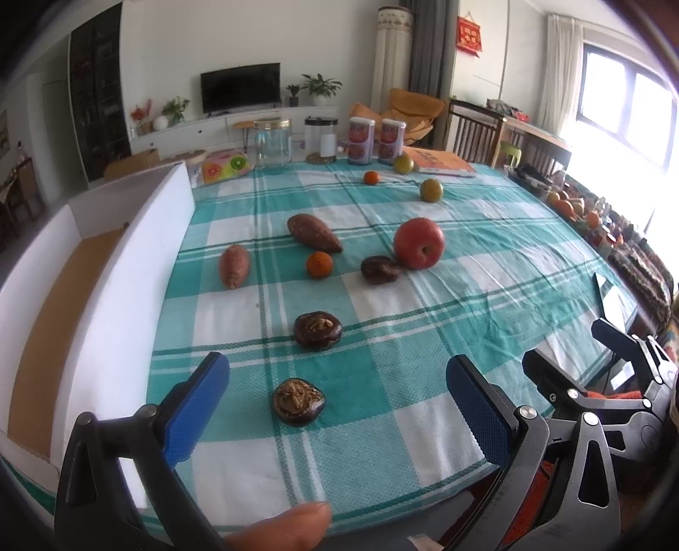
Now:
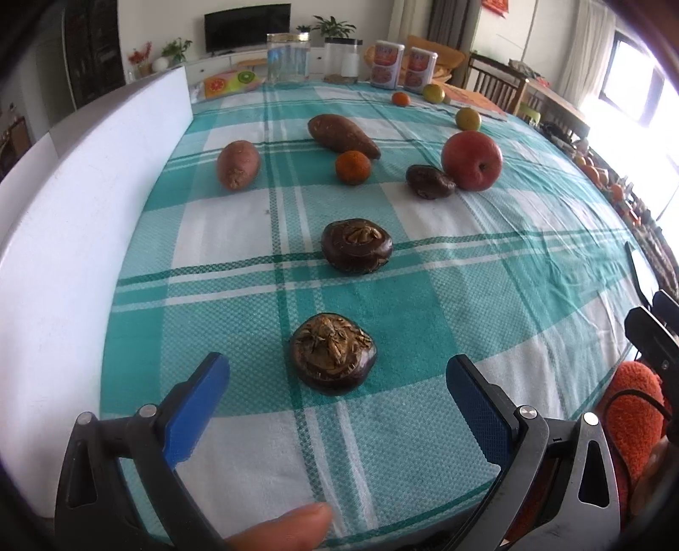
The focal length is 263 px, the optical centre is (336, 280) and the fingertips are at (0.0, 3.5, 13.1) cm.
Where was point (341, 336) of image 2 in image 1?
[300, 392]
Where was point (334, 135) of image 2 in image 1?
[306, 235]
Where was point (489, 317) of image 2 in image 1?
[416, 375]
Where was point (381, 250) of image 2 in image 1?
[332, 335]
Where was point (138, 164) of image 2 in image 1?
[159, 260]
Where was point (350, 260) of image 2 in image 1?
[311, 342]
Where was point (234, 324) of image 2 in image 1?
[238, 384]
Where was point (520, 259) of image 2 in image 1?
[456, 324]
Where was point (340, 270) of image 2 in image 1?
[305, 348]
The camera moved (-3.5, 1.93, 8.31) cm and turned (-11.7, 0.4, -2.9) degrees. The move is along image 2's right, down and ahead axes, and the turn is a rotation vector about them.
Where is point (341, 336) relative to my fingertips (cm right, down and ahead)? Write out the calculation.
Same point in image 1: (300, 392)
Lens distortion: too large to triangulate
Depth ≈ 12.1 cm
Right of the camera = (x − centre x) × depth ÷ focal length = (341 − 336) × 12.1 ÷ 263 = 0.2 cm
Down from the camera = (y − centre y) × depth ÷ focal length = (336 − 280) × 12.1 ÷ 263 = 2.6 cm
Offset = (right, down, depth) − fingertips = (0.2, 2.6, 12.1) − (0.0, 3.5, 13.1) = (0.2, -0.9, -1.0) cm
Would the fingertips close on that exact spot? maybe
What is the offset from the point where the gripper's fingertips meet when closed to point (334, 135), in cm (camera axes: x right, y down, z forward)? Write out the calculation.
Same point in image 1: (306, 235)
Lens distortion: too large to triangulate
Depth ≈ 24.3 cm
Right of the camera ≈ -0.2 cm
Down from the camera ≈ -15.1 cm
Offset = (right, down, depth) − fingertips = (-0.2, -15.1, 24.3) − (0.0, 3.5, 13.1) = (-0.2, -18.6, 11.2) cm
Would the fingertips close on that exact spot? no
